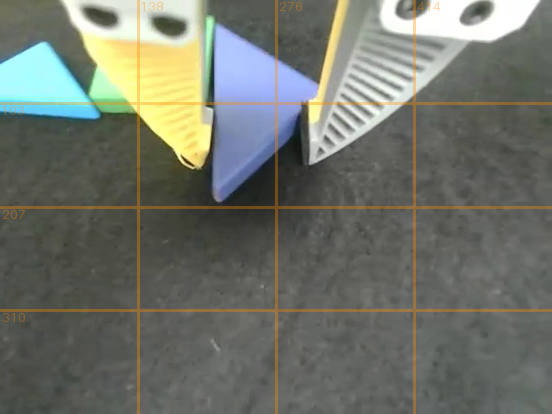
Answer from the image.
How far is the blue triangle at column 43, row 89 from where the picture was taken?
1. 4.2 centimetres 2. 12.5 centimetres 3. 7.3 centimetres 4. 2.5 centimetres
2

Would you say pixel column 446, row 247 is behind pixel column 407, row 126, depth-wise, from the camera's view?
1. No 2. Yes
1

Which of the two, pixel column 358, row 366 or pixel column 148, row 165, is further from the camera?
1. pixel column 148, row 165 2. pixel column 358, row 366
1

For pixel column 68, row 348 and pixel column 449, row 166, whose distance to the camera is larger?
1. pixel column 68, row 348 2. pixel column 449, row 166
2

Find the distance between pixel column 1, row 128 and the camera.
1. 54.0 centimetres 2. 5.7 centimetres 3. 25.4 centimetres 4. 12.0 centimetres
4

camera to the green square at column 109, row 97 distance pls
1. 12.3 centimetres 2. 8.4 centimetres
1

